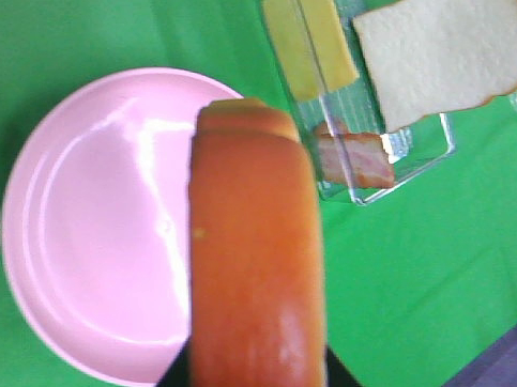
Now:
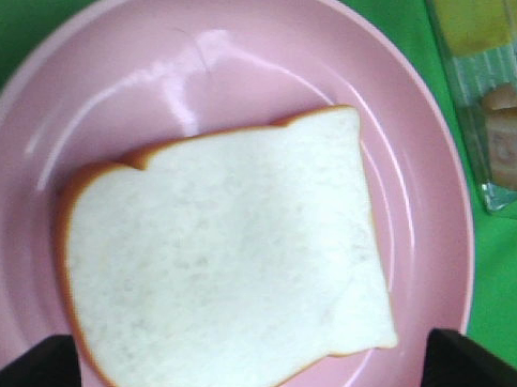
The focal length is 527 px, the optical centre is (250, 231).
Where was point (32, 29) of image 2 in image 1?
[38, 98]
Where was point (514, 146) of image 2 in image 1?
[331, 157]
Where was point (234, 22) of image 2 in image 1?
[153, 91]
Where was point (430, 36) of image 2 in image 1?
[281, 89]
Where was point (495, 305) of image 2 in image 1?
[332, 257]
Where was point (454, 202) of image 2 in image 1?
hidden
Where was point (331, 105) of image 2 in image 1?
hidden
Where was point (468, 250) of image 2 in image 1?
hidden
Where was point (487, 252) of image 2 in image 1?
[326, 224]
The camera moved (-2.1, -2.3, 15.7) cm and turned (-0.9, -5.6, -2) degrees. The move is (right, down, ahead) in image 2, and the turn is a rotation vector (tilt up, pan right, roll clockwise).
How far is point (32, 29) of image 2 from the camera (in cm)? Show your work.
Match in image 1: (38, 98)
Lens distortion: small
Corrected for the turn = (38, 98) rotated by (0.9, 5.6, 2) degrees = (100, 87)
Parallax in x = 100 - 32 = 68 px
Pixels from centre = 100 - 250 = -150 px
Depth = (focal length * move right - pixels from centre * move ahead) / parallax = (527 * (-2.1) - (-150) * 15.7) / 68 = (-1106.7 - (-2355)) / 68 = 1248.3 / 68 = 18.4 cm
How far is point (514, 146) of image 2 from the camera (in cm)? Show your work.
Match in image 1: (331, 157)
Lens distortion: small
Corrected for the turn = (331, 157) rotated by (0.9, 5.6, 2) degrees = (388, 151)
Parallax in x = 388 - 514 = -126 px
Pixels from centre = 388 - 250 = 138 px
Depth = (focal length * move right - pixels from centre * move ahead) / parallax = (527 * (-2.1) - 138 * 15.7) / (-126) = (-1106.7 - 2166.6) / (-126) = -3273.3 / (-126) = 26.0 cm
